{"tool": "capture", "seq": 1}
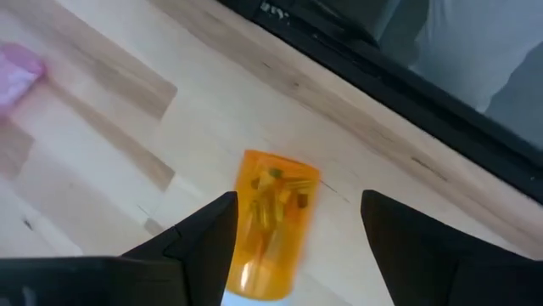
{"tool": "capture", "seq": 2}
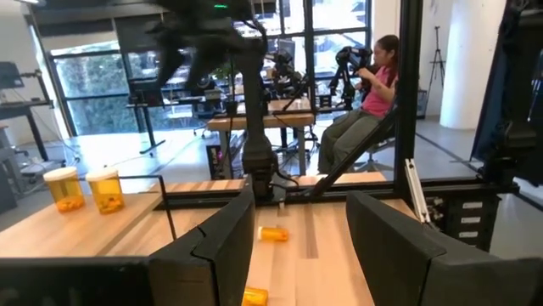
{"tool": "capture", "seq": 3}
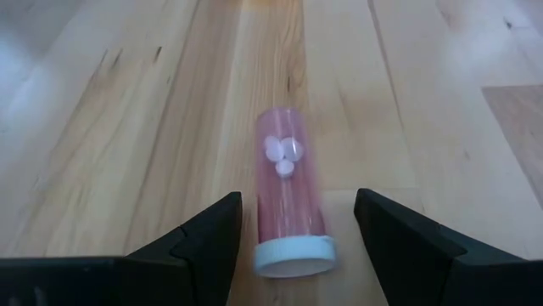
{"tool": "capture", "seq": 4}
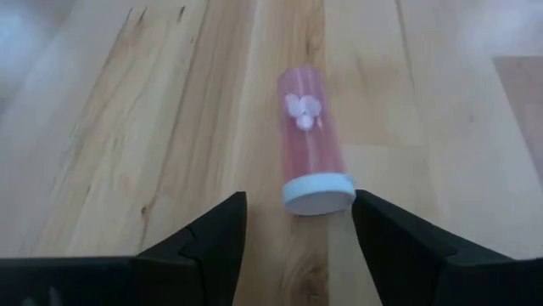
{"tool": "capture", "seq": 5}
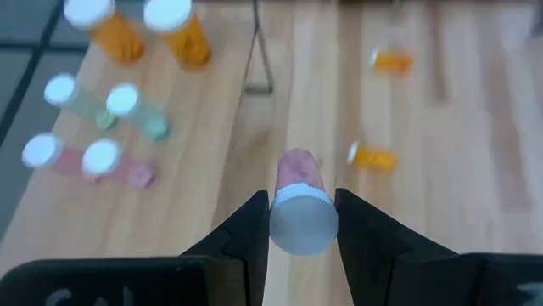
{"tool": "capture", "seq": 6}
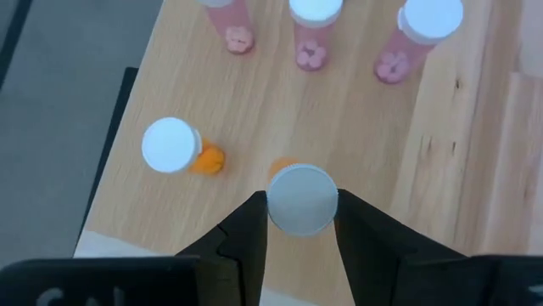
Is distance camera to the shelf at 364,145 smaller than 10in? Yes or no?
yes
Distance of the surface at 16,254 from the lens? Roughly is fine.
47in
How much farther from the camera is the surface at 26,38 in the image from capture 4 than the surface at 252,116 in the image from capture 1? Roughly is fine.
1in
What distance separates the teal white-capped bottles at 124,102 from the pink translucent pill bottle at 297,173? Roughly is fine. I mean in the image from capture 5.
7in
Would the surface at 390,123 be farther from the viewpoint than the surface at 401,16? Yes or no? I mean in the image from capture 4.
no
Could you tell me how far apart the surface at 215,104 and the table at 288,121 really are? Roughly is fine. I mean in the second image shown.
97in
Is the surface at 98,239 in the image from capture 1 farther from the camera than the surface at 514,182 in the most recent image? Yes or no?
no
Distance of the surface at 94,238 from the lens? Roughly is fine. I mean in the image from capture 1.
7in
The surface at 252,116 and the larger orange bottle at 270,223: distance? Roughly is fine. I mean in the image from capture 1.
2in
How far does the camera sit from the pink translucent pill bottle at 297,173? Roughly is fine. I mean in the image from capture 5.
5in
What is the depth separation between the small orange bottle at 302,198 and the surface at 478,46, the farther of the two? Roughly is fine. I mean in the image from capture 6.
9in
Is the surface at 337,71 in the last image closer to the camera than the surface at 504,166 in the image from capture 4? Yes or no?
no
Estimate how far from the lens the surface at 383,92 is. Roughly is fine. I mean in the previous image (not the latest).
17in
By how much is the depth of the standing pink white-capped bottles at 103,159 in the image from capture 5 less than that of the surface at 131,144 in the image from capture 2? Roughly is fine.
164in
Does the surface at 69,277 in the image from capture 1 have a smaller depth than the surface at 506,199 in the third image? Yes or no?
yes
